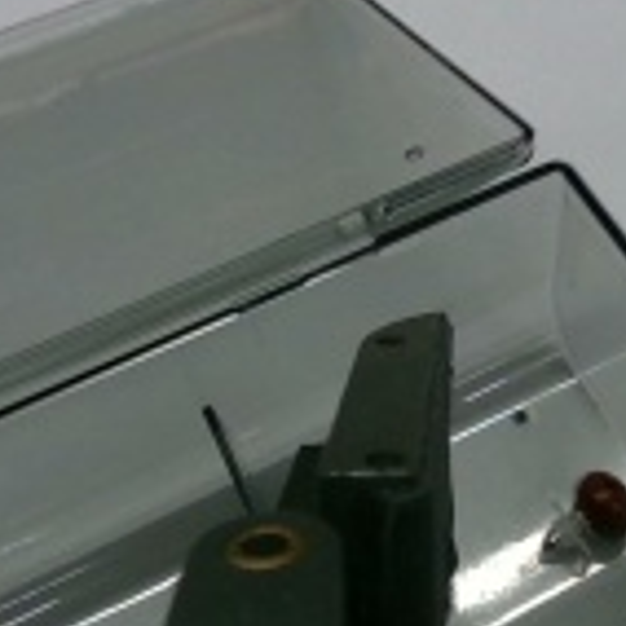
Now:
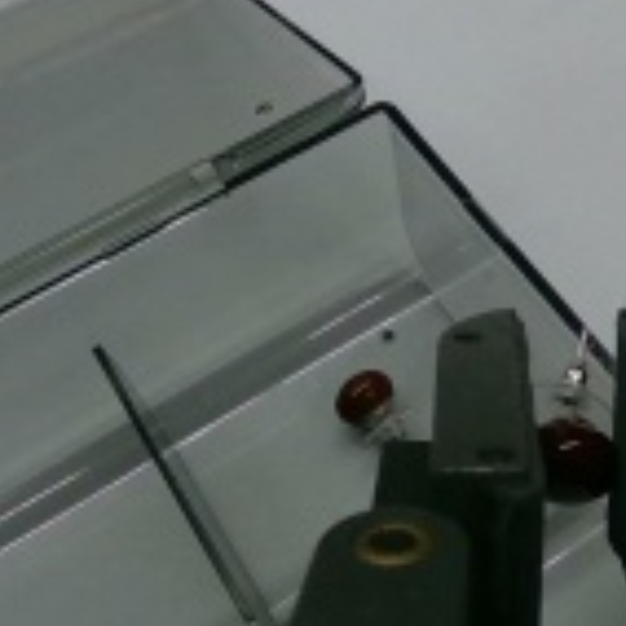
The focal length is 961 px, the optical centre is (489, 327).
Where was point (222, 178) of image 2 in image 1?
[373, 232]
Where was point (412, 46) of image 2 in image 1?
[559, 93]
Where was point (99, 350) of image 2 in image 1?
[209, 410]
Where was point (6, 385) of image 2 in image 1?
[104, 441]
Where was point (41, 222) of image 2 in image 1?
[147, 250]
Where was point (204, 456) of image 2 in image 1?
hidden
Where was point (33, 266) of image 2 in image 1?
[154, 315]
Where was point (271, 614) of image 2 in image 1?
out of view
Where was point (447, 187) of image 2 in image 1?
out of view
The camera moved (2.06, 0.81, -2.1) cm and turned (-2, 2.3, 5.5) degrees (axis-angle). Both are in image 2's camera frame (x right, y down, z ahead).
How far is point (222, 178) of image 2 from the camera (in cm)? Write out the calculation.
In image 1: (373, 232)
Lens distortion: small
Corrected for the turn = (373, 232) rotated by (2, -2.3, -5.5) degrees = (323, 211)
Disparity in x = 323 - 222 = 101 px
Pixels from centre = 323 - 489 = -166 px
Depth = (focal length · move right - pixels from centre · move ahead) / disparity = (961 · 2.06 - (-166) · (-2.1)) / 101 = (1979.66 - 348.6) / 101 = 1631.06 / 101 = 16.1 cm
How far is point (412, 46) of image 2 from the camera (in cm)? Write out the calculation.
In image 1: (559, 93)
Lens distortion: small
Corrected for the turn = (559, 93) rotated by (2, -2.3, -5.5) degrees = (496, 54)
Disparity in x = 496 - 412 = 84 px
Pixels from centre = 496 - 489 = 7 px
Depth = (focal length · move right - pixels from centre · move ahead) / disparity = (961 · 2.06 - 7 · (-2.1)) / 84 = (1979.66 - (-14.7)) / 84 = 1994.36 / 84 = 23.7 cm
